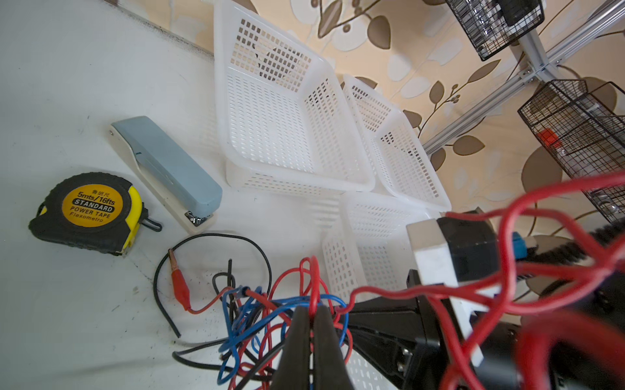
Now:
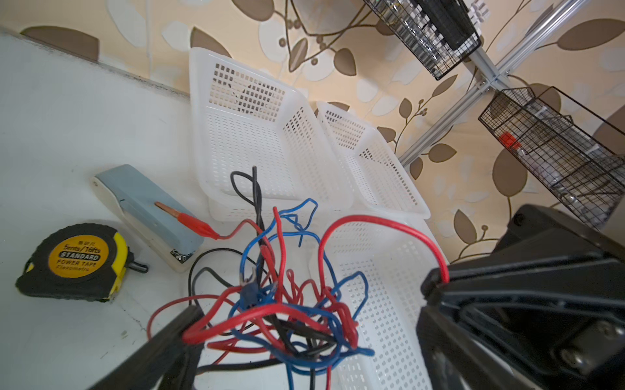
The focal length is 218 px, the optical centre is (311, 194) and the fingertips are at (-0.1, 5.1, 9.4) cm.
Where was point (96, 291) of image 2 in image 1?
[109, 243]
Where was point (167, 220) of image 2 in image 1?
[184, 180]
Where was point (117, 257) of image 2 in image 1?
[131, 211]
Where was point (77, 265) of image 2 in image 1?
[91, 215]
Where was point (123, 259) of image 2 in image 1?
[137, 215]
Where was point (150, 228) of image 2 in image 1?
[166, 186]
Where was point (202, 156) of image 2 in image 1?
[223, 118]
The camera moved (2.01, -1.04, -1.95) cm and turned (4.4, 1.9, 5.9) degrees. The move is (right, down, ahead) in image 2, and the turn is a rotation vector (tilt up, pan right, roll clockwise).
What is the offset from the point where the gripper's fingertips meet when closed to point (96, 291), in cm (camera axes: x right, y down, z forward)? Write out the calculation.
Match in image 1: (109, 243)
Lens distortion: small
With the camera's turn undone = (109, 243) rotated by (-4.4, -1.9, -5.9) degrees = (97, 285)
Parallax in y = 285 - 291 = -6 px, too small to triangulate
Depth by eye ≈ 21.1 cm
Right of the camera ≈ -20.9 cm
Down from the camera ≈ 8.7 cm
From the fingertips = (right, down, depth) - fingertips = (-20.9, 8.7, 21.1) - (-0.1, 5.1, 9.4) = (-20.8, 3.6, 11.7) cm
Between the fingers? no
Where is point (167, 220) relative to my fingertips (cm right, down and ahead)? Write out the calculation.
Match in image 1: (184, 180)
Lens distortion: small, but non-square pixels can throw off triangulation
Depth by eye ≈ 25.3 cm
Right of the camera ≈ -16.8 cm
Down from the camera ≈ 2.8 cm
From the fingertips = (right, down, depth) - fingertips = (-16.8, 2.8, 25.3) - (-0.1, 5.1, 9.4) = (-16.7, -2.3, 15.9) cm
Between the fingers? no
